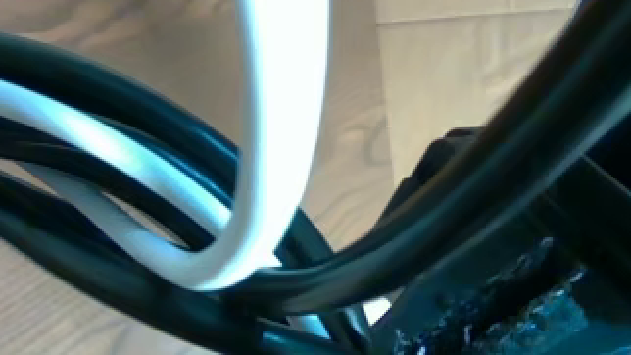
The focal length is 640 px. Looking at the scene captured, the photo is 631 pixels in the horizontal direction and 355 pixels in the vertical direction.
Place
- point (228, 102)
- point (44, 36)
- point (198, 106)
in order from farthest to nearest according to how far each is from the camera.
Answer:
point (228, 102) → point (198, 106) → point (44, 36)

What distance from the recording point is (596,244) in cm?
14.7

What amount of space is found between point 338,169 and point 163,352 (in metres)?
0.339

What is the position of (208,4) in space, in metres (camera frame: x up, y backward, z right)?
(0.133, -0.521, -0.082)

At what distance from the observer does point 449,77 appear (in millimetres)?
837

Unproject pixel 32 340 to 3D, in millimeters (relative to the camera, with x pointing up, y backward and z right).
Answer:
(-94, -371, -163)

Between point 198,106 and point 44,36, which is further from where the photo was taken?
point 198,106

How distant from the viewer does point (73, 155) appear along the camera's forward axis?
69 millimetres

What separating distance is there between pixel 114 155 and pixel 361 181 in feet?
2.461

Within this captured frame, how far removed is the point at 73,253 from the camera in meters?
0.070

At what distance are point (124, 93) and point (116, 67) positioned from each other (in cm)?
38.6

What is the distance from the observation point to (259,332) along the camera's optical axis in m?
0.069

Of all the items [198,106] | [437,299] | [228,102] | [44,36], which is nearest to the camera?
[437,299]

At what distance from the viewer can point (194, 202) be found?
68 millimetres

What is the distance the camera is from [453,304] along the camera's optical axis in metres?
0.124

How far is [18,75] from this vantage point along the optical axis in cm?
6.8

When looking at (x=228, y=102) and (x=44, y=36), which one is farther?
(x=228, y=102)

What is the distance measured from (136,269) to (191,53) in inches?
17.77

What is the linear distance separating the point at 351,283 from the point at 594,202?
0.341 feet

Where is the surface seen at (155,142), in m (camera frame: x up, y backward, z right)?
(0.004, -0.070, -0.017)

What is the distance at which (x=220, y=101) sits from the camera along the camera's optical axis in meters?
0.538

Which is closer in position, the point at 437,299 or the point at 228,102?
the point at 437,299

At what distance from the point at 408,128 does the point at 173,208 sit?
0.835 m
